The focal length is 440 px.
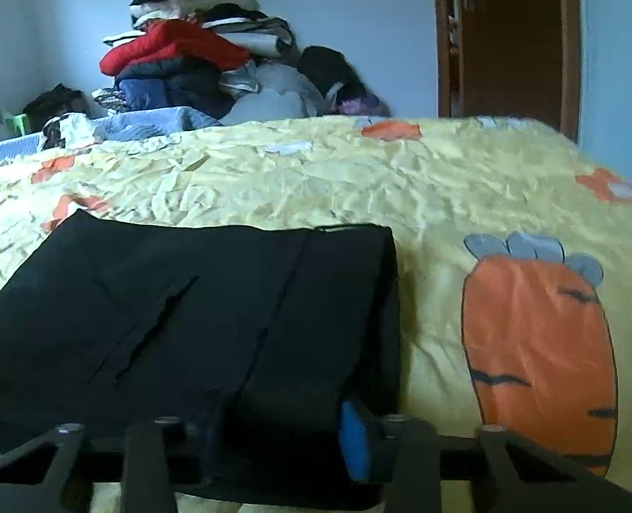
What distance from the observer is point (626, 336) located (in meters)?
0.201

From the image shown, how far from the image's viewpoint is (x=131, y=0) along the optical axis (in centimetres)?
225.2

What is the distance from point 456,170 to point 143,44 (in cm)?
178.8

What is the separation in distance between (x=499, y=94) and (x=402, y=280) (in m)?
2.152

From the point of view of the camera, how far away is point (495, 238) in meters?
0.305

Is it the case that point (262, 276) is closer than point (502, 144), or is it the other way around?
point (262, 276)

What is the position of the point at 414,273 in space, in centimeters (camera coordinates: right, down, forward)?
(6.1, 1.0, 27.2)

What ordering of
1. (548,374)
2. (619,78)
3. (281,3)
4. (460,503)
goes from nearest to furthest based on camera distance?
(460,503), (548,374), (619,78), (281,3)

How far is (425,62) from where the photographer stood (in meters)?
2.232

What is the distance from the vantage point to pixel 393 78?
230.1 centimetres

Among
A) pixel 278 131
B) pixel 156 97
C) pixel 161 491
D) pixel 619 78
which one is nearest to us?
pixel 161 491

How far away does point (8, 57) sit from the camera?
221.6cm

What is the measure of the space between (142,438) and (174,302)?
136mm

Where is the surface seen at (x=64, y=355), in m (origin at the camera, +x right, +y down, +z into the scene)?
(-0.116, 0.044, 0.179)

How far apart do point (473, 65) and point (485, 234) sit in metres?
2.051

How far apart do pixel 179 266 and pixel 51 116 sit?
2.800 meters

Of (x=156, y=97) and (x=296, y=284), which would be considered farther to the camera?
(x=156, y=97)

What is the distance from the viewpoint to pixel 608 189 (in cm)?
38.2

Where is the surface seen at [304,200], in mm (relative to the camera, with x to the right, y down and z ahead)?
(-10, -50, 399)

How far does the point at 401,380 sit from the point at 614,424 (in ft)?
0.331

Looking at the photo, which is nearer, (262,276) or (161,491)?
(161,491)

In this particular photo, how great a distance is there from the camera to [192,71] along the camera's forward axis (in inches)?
70.54

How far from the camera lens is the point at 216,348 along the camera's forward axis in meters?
0.179
